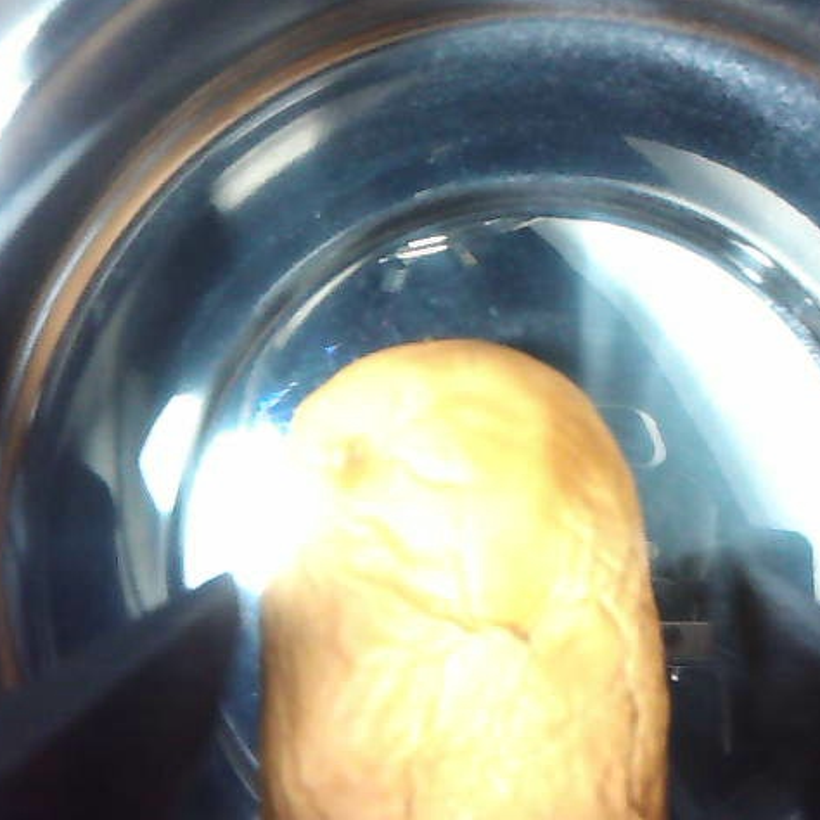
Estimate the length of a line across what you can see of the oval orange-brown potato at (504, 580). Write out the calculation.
Real size ≈ 4.3 cm
Opposite edges: (274, 580), (649, 580)
Size in pixels = 649 - 274 = 375 px
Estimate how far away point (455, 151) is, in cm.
13.1
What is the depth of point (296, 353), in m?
0.15
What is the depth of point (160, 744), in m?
0.10
